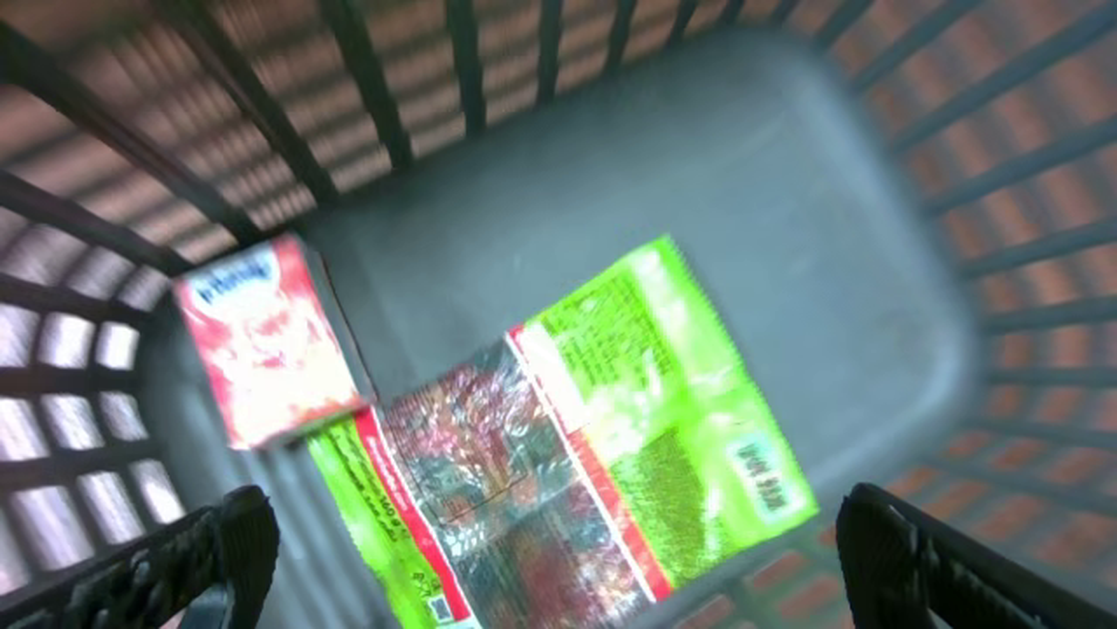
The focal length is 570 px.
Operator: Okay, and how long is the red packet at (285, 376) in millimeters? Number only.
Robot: 76
